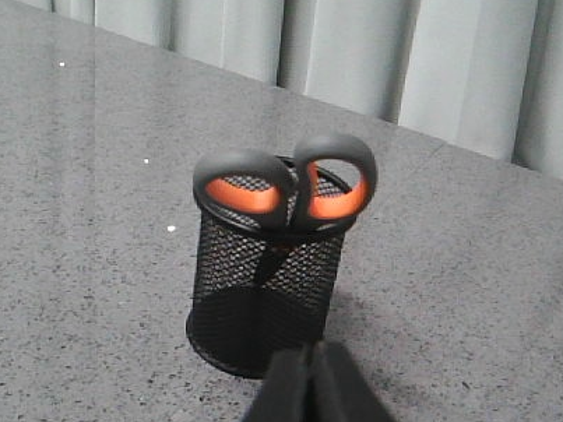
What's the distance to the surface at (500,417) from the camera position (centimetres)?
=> About 37.4 centimetres from the camera.
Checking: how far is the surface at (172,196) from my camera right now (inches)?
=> The depth is 21.3 inches.
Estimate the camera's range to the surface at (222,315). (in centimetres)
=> Looks like 35.1 centimetres.
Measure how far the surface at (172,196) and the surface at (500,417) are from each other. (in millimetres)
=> About 293 millimetres, straight-line.
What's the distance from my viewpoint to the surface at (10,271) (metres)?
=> I'd estimate 0.428 metres.
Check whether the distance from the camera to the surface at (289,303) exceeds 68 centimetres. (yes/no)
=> No.
